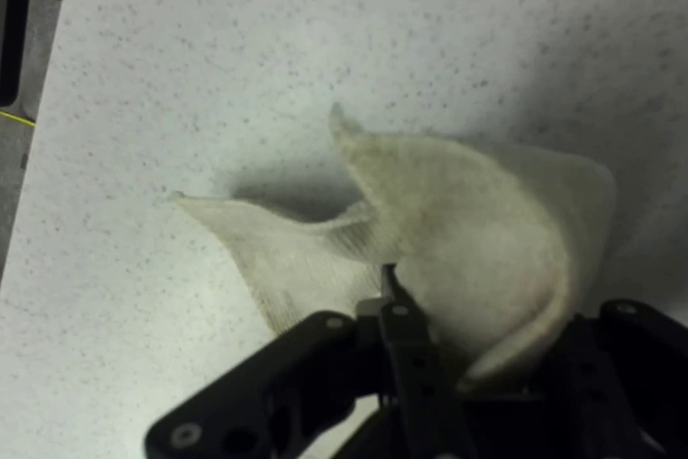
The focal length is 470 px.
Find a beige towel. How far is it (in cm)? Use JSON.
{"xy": [483, 214], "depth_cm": 13.4}
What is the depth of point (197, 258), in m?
0.207
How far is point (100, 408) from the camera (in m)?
0.255
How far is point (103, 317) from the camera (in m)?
0.234
